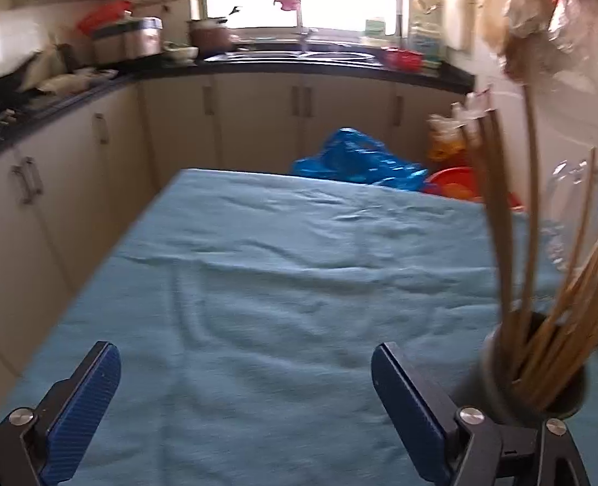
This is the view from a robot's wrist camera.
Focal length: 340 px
the point at [182, 70] depth from viewpoint (millimeters): 1224
true distance the point at [432, 198] to the point at [182, 70] (millimeters): 1196
viewer distance to the point at [411, 471] (millimeters): 190
est. distance the point at [411, 471] to the point at [477, 230] (millimeters): 351
farthest of the point at [477, 230] and the point at [265, 284]: point at [477, 230]
nearest pick (the point at [432, 198], the point at [133, 243]): point at [133, 243]
the point at [478, 277] ↔ the point at [265, 284] distance (millimeters): 249
